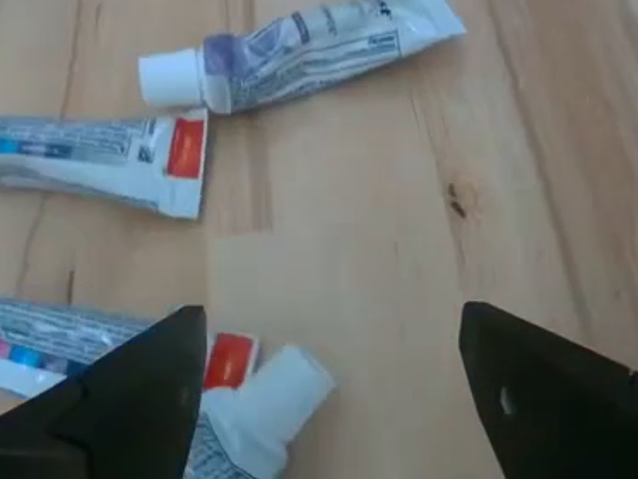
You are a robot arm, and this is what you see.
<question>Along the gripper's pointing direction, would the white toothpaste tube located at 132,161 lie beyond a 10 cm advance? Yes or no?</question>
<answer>no</answer>
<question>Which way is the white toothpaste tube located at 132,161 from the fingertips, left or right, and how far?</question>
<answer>57 mm left</answer>
